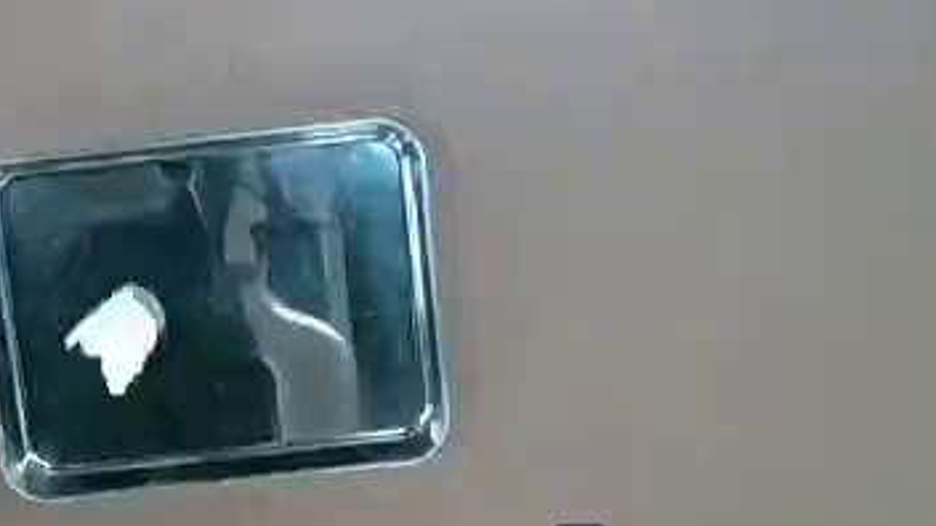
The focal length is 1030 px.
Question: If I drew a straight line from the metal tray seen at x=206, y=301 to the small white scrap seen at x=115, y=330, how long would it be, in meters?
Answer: About 0.056 meters.

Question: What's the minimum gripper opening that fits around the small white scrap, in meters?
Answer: About 0.051 meters.

